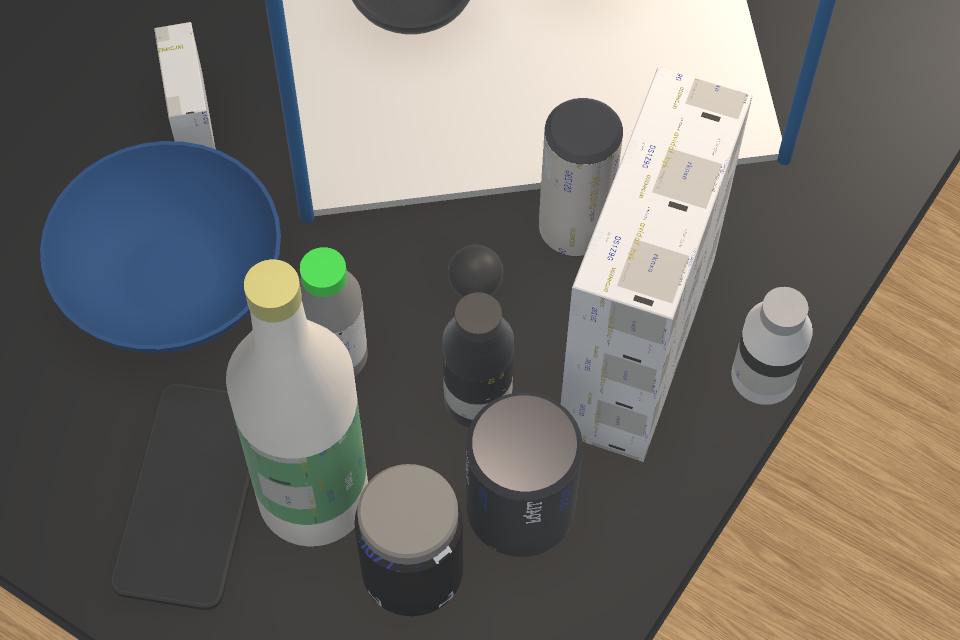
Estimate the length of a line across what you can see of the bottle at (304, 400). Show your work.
Physical span ≈ 7.4 cm
Opposite edges: (233, 410), (356, 394)
Apparent span = √((356 - 233)² + (410 - 394)²) = 124 px
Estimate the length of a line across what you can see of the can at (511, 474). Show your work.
Physical span ≈ 7.1 cm
Opposite edges: (466, 474), (579, 474)
Apparent span = 579 - 466 = 113 px
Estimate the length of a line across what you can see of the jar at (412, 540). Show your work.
Physical span ≈ 6.5 cm
Opposite edges: (357, 540), (462, 540)
Apparent span = 462 - 357 = 105 px
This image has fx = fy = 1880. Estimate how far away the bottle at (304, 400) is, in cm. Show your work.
Depth = focal length · physical span / apparent span = 1880 · 7.4 / 124 = 112.2 cm
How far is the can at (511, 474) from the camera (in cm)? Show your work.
Depth = focal length · physical span / apparent span = 1880 · 7.1 / 113 = 118.1 cm
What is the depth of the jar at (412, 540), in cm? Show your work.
Depth = focal length · physical span / apparent span = 1880 · 6.5 / 105 = 116.4 cm
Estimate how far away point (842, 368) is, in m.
2.294
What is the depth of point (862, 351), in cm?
230.4
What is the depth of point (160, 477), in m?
1.280
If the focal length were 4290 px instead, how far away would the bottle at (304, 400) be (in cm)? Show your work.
Depth = focal length · physical span / apparent span = 4290 · 7.4 / 124 = 256.0 cm
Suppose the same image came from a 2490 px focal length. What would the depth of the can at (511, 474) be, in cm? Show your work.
Depth = focal length · physical span / apparent span = 2490 · 7.1 / 113 = 156.5 cm
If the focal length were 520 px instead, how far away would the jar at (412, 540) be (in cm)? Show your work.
Depth = focal length · physical span / apparent span = 520 · 6.5 / 105 = 32.2 cm
